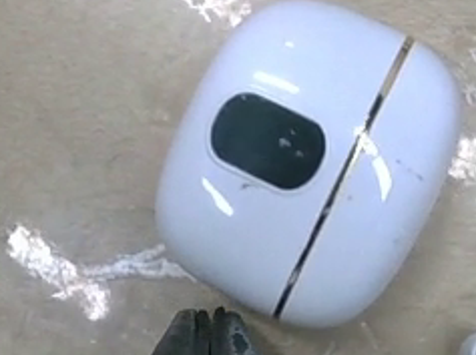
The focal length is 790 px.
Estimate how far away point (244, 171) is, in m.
0.129
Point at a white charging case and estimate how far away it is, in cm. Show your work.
Location: (316, 137)
Endpoints: (239, 300), (378, 22)
Size in pixels = √((378 − 239)² + (300 − 22)²) = 311 px
Real size ≈ 5.1 cm
Depth = focal length × real size ÷ size in pixels = 790 × 5.1 ÷ 311 = 13.0 cm
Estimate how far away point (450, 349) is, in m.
0.146
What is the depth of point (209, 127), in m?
0.131
